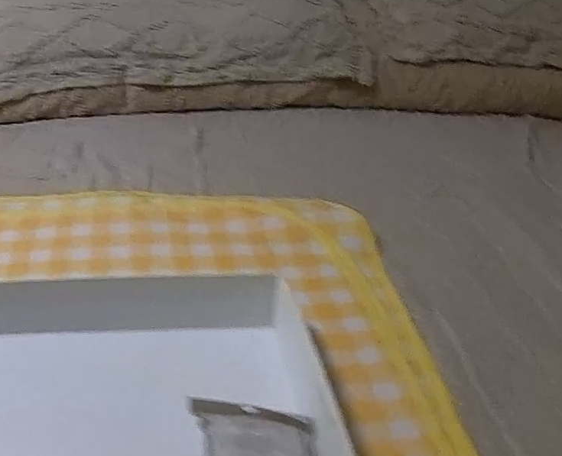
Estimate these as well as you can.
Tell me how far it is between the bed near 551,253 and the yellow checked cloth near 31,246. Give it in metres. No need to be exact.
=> 0.57 metres
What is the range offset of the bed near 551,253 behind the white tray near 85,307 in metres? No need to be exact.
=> 0.20 metres
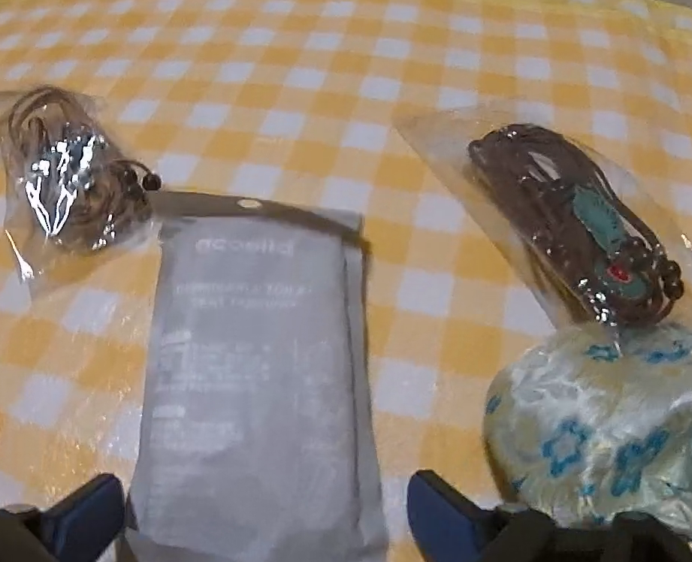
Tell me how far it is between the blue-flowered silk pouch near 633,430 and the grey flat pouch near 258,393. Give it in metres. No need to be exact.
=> 0.10 metres
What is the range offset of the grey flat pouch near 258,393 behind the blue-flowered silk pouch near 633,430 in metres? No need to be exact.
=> 0.03 metres
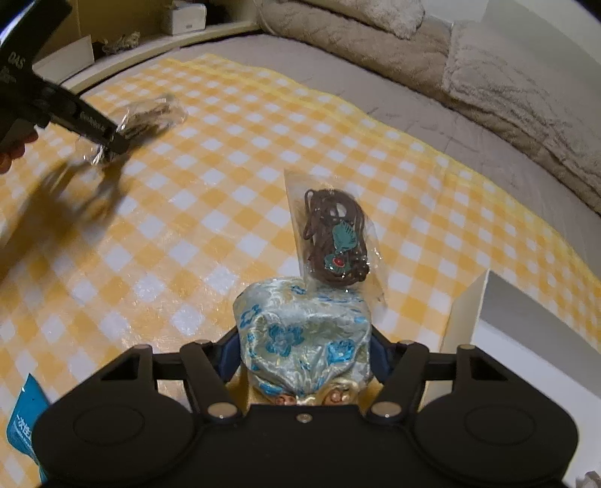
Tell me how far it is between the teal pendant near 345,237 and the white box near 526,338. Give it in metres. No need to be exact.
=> 0.19 metres
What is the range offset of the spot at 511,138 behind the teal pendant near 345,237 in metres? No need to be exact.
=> 0.25 metres
